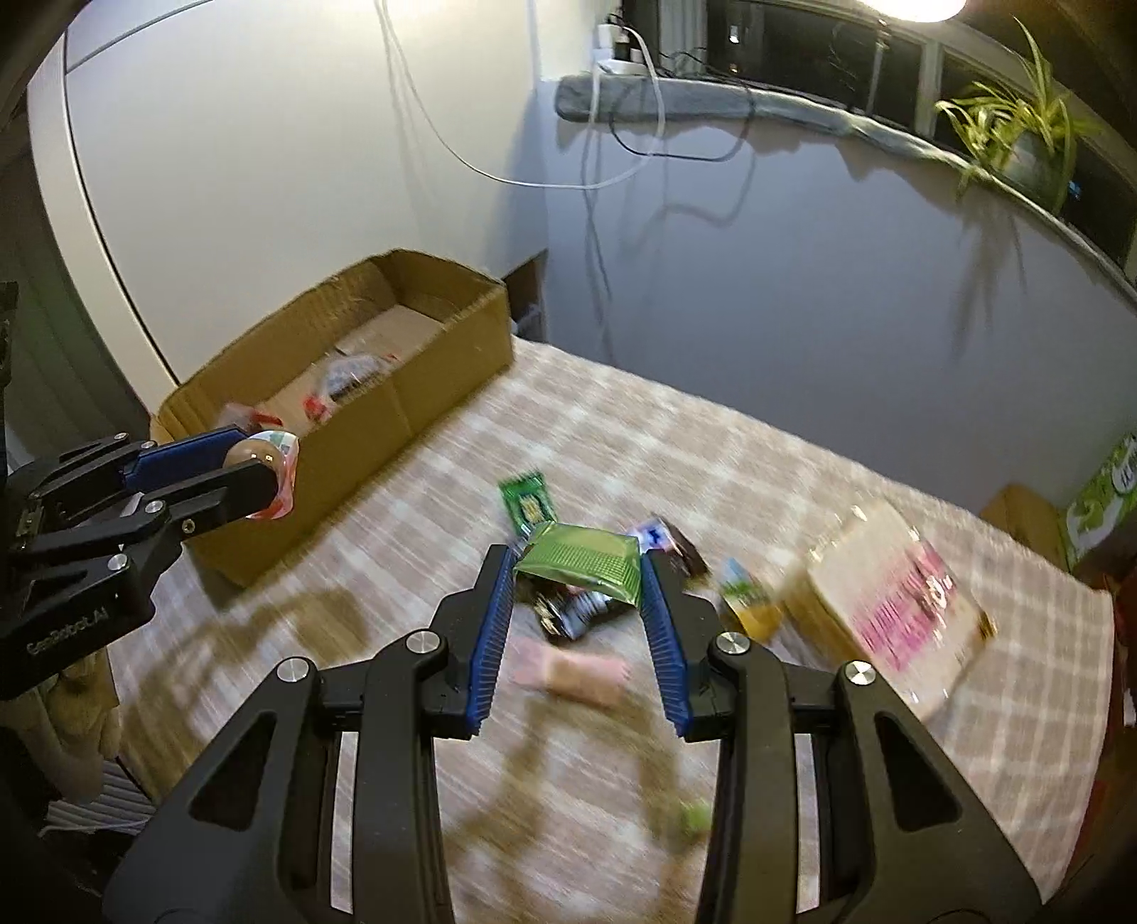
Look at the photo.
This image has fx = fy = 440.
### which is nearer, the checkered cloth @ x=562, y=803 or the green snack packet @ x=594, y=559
The green snack packet is the nearer one.

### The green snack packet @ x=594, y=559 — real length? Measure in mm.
About 32 mm, I think.

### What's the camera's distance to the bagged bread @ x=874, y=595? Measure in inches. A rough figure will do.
Its depth is about 6 in.

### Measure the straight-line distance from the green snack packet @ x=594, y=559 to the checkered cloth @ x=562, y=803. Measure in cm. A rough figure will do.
Just about 12 cm.

